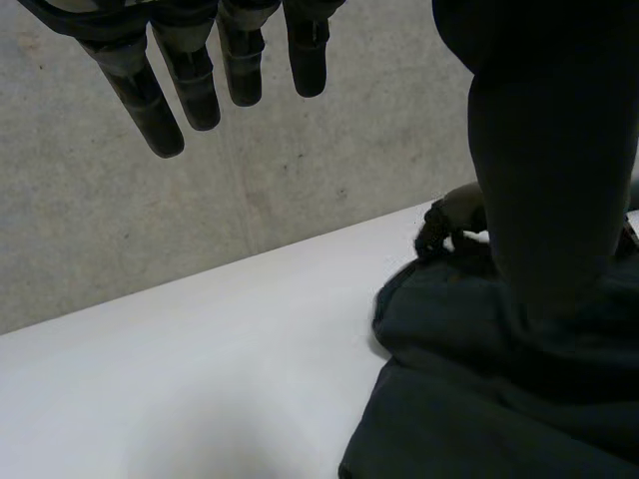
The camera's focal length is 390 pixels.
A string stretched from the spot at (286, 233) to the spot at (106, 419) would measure 19.7 inches.
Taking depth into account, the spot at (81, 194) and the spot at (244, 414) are 19.6 inches apart.
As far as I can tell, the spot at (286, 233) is 31.2 inches from the camera.
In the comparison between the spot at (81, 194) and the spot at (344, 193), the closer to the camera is the spot at (81, 194).
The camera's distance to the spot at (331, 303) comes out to 18.9 inches.
